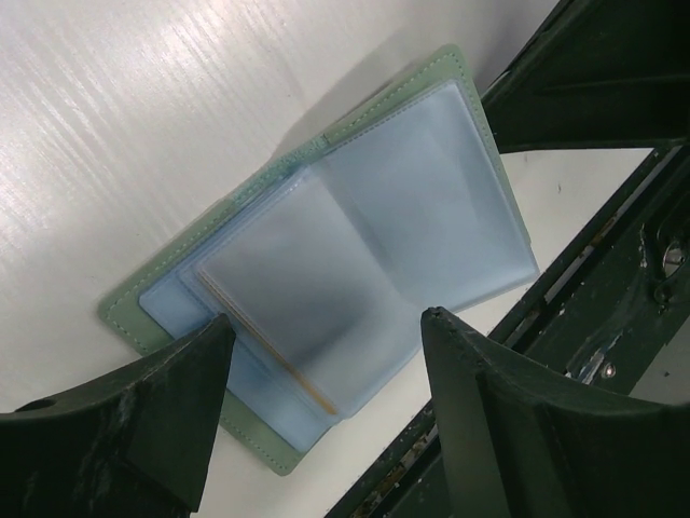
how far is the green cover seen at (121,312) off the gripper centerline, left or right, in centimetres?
7.0 cm to the left.
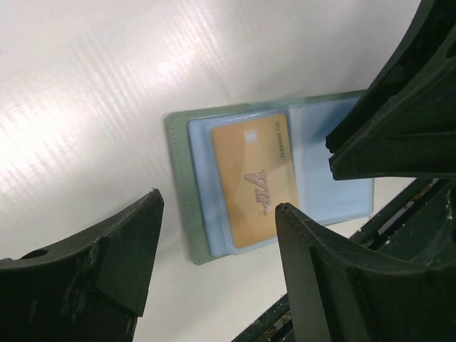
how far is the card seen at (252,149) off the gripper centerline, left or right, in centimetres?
2.2 cm to the right.
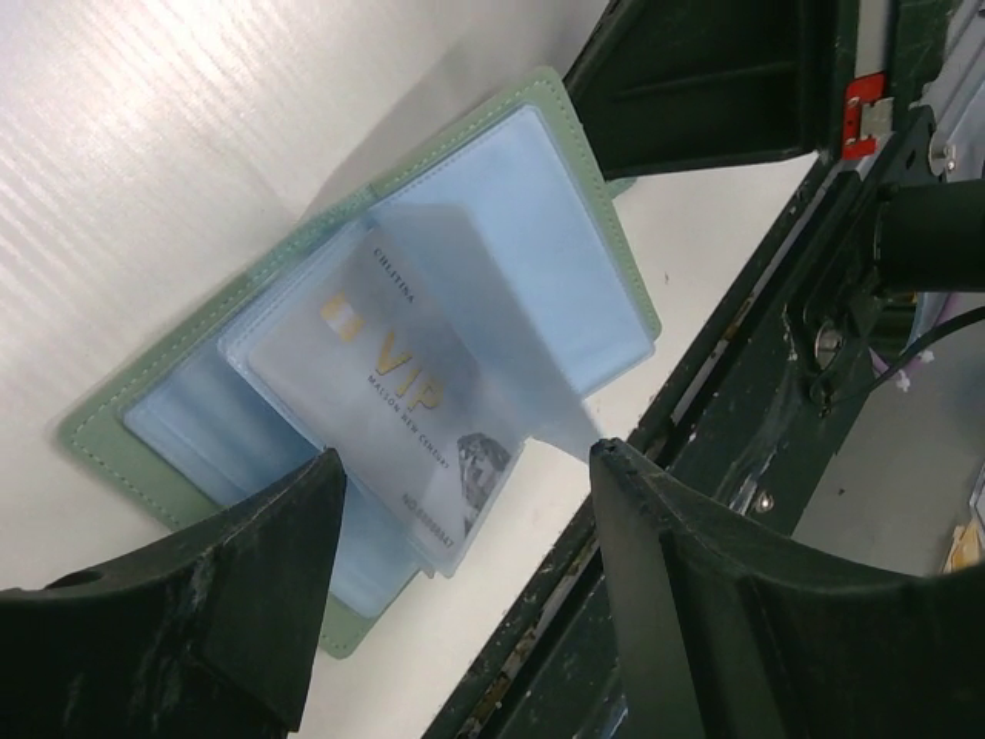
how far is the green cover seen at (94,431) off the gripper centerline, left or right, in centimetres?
8.8 cm to the left.
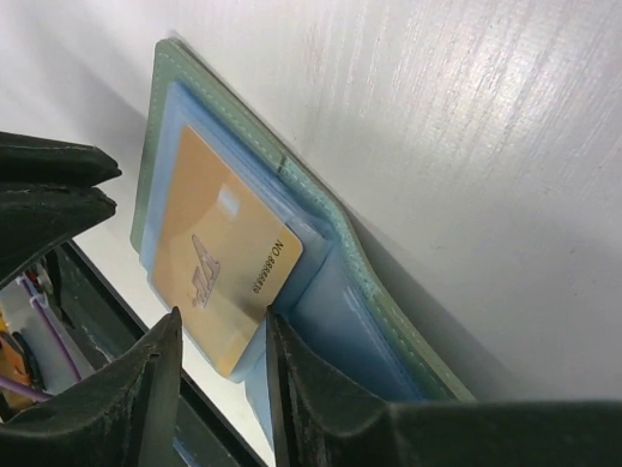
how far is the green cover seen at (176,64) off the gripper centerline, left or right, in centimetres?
1.4 cm to the left.
